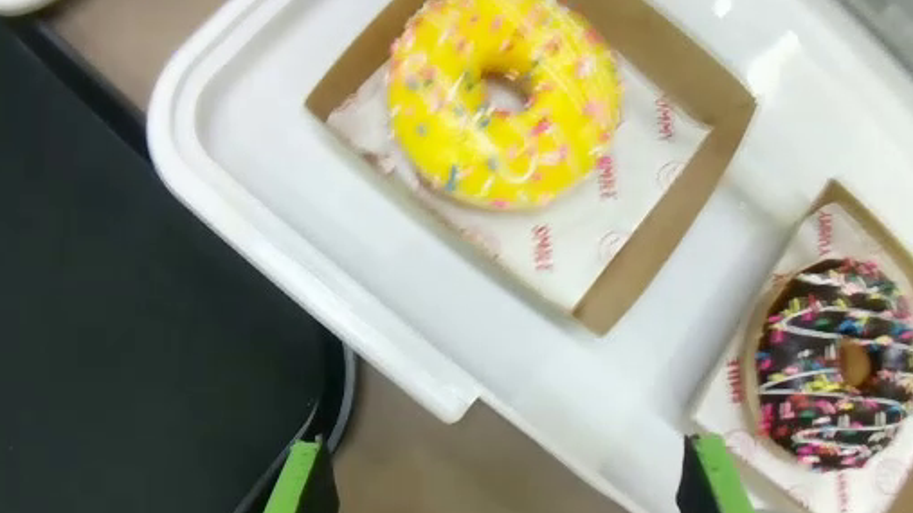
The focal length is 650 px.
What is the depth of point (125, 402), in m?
0.23
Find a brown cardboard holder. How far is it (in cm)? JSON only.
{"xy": [631, 26], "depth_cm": 26.6}
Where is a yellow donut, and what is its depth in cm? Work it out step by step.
Position in the image: (494, 157)
Edges: (388, 96), (618, 96)
Apparent span = 618 - 388 = 230 px
Real span ≈ 9.0 cm
Depth = focal length × real span / apparent span = 650 × 9.0 / 230 = 25.4 cm
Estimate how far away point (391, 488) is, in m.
0.24
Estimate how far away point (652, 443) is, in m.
0.26
